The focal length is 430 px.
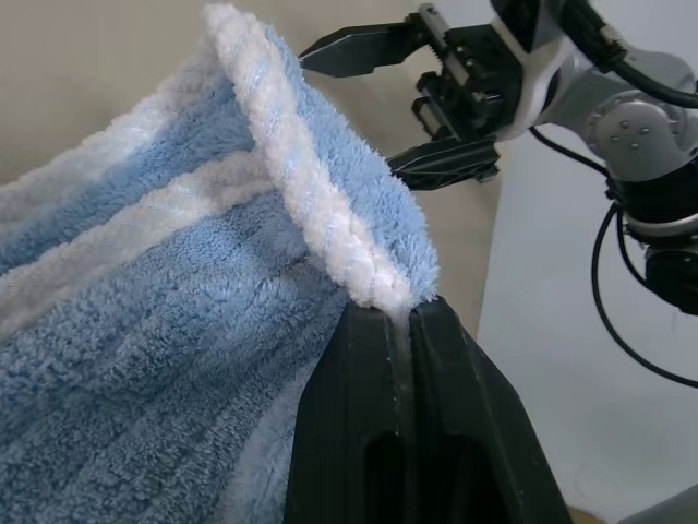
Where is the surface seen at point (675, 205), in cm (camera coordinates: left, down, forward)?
(-20.4, -3.7, 26.6)

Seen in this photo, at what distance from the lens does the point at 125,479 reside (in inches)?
3.04

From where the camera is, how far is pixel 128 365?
8.5cm

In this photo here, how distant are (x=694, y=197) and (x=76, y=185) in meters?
0.317

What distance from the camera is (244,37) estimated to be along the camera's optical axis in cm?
9.4

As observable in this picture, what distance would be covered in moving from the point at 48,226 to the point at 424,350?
0.089 m

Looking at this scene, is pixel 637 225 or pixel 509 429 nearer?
pixel 509 429

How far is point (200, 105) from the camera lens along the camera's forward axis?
0.361 feet

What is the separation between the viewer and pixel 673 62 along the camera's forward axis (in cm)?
23.0

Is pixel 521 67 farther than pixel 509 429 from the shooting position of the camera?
Yes

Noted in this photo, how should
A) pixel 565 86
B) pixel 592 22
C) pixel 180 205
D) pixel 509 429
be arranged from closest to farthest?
pixel 509 429 → pixel 180 205 → pixel 592 22 → pixel 565 86

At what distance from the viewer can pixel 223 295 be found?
0.318ft

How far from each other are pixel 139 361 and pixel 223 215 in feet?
0.127

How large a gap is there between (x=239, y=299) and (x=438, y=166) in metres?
0.136

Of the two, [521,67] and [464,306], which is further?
[464,306]

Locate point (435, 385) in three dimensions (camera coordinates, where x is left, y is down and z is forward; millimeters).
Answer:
(-13, 18, 65)

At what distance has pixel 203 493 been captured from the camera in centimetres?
7.6

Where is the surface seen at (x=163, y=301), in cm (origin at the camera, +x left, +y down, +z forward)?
(4.0, 0.8, 9.2)

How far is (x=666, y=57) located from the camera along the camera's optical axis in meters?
0.231

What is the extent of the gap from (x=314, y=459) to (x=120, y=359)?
0.163 feet

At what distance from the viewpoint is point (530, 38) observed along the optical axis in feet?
0.654

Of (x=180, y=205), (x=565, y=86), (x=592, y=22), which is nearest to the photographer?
(x=180, y=205)

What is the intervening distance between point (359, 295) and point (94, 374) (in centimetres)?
5.4
